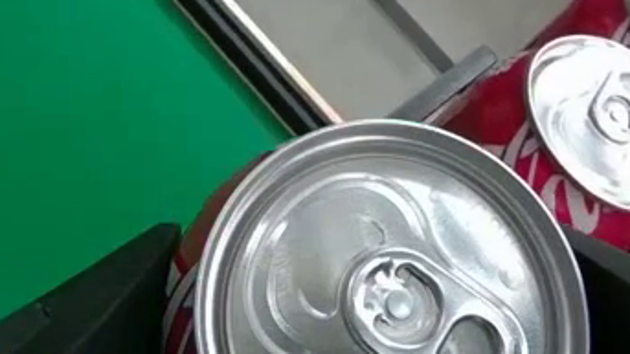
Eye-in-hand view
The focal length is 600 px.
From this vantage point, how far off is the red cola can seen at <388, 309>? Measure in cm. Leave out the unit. 7.8
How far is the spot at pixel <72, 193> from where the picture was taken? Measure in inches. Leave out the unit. 14.8
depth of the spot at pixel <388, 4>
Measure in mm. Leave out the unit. 1815
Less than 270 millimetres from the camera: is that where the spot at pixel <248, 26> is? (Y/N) N.
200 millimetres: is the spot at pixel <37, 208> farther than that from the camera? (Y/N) Y.
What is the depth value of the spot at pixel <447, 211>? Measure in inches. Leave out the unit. 3.4
